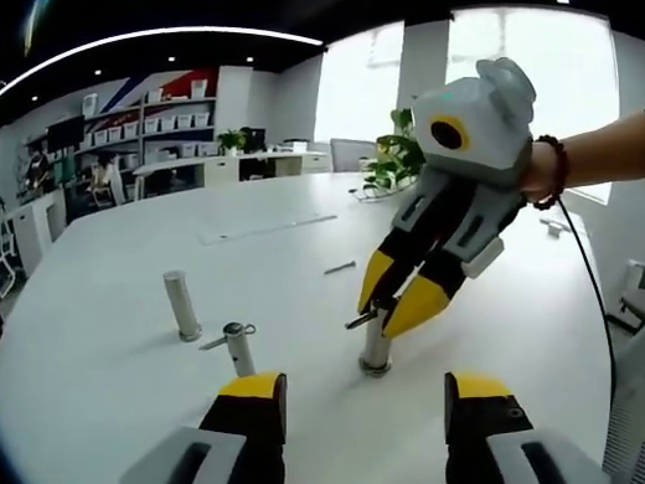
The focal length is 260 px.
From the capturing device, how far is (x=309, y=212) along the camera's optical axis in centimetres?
61.6

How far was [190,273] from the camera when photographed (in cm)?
33.3

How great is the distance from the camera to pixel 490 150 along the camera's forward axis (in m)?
0.12

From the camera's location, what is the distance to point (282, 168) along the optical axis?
11.775 ft

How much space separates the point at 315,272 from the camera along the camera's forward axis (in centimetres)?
34.7

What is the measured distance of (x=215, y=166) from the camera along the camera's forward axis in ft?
8.72

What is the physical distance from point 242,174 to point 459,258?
389.4 centimetres

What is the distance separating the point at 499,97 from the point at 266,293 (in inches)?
11.39

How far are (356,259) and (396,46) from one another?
11.606 ft

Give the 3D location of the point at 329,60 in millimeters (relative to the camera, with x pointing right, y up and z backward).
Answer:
(-4, 3140, -3752)

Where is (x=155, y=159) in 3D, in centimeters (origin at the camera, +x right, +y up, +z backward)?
(-321.6, 158.8, -408.7)

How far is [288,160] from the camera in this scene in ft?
11.39

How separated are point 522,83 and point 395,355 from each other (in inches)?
9.04

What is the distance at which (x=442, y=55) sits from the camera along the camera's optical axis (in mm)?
2057

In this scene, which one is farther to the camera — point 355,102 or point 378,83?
point 355,102

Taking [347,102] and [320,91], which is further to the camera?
[320,91]

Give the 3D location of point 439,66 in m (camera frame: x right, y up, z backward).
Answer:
(1.147, 1.902, -2.124)

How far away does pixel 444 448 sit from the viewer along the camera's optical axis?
0.388 ft

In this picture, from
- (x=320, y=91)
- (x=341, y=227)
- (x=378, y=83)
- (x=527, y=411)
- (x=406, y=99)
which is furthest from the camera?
(x=320, y=91)

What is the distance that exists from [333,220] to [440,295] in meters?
0.43

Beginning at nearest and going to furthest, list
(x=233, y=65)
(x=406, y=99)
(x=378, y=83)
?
(x=406, y=99)
(x=378, y=83)
(x=233, y=65)

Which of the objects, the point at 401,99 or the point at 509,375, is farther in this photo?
the point at 401,99

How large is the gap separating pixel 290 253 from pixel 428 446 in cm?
32.1
